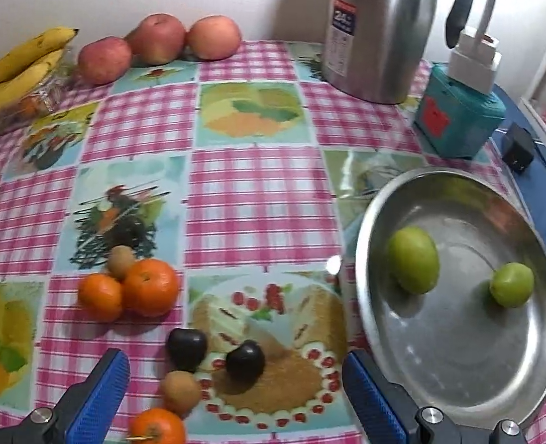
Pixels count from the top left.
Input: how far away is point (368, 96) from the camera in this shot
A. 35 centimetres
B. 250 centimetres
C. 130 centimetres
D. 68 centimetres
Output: A
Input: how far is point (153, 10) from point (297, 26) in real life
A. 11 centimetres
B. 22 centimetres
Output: B
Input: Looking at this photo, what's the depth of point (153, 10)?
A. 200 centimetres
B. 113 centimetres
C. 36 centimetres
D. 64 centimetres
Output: C
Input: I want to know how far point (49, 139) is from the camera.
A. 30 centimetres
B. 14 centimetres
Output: A
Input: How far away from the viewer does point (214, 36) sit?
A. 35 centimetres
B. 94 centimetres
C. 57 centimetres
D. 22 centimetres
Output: A
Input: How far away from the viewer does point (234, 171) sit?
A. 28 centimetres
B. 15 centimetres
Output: A
